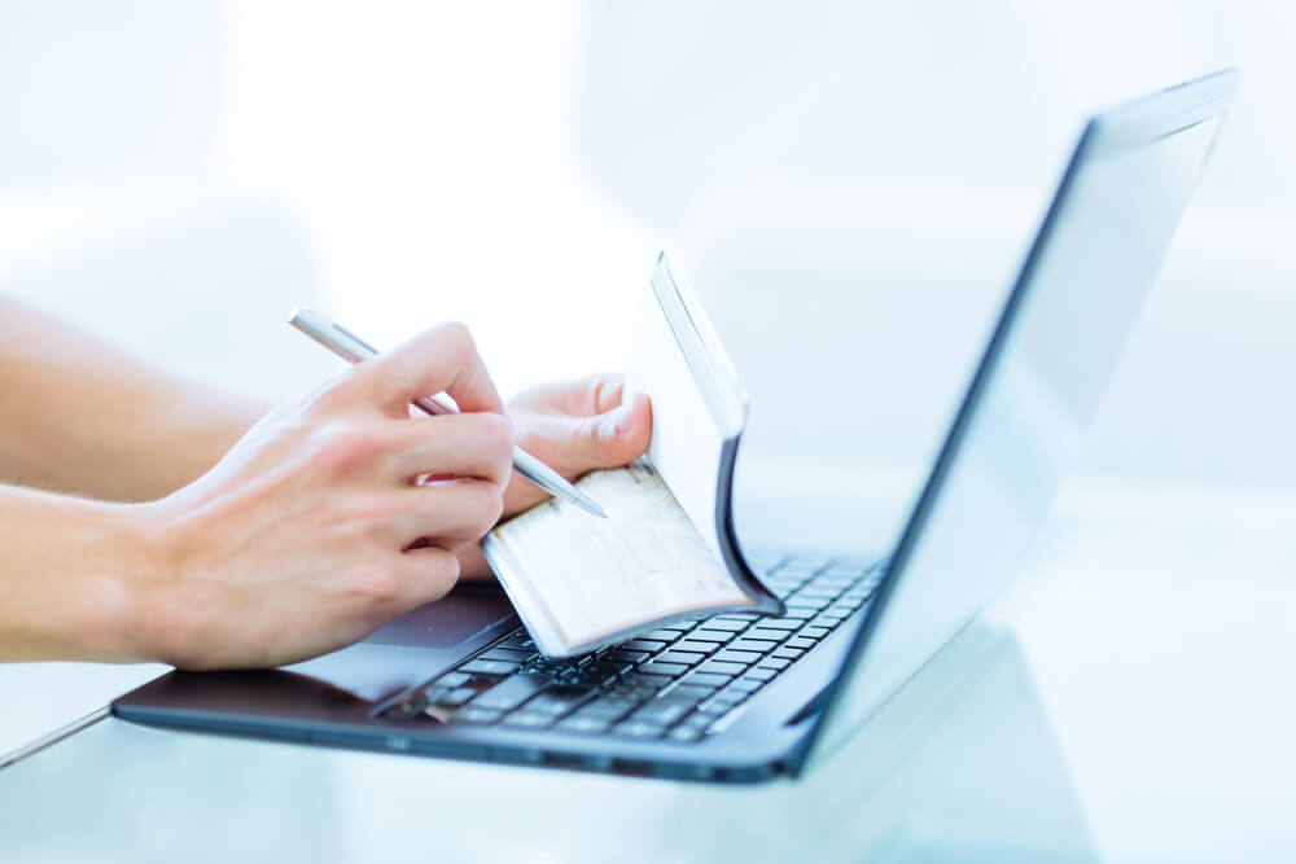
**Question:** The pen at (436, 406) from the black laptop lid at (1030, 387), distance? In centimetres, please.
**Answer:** Around 25.1 centimetres.

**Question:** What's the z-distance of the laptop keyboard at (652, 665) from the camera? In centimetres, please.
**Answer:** The camera is 71.4 centimetres from the laptop keyboard at (652, 665).

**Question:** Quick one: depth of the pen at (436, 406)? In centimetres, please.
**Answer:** 77.4 centimetres.

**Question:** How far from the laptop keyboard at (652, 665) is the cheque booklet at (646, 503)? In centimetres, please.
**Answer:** I'd say 7.1 centimetres.

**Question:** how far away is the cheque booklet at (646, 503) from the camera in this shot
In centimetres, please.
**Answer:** The depth is 75.9 centimetres.

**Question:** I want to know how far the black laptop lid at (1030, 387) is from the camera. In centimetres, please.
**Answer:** Maybe 61.6 centimetres.

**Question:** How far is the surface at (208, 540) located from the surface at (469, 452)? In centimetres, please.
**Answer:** Looks like 9.5 centimetres.

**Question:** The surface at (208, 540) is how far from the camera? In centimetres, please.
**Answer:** Depth: 70.6 centimetres.

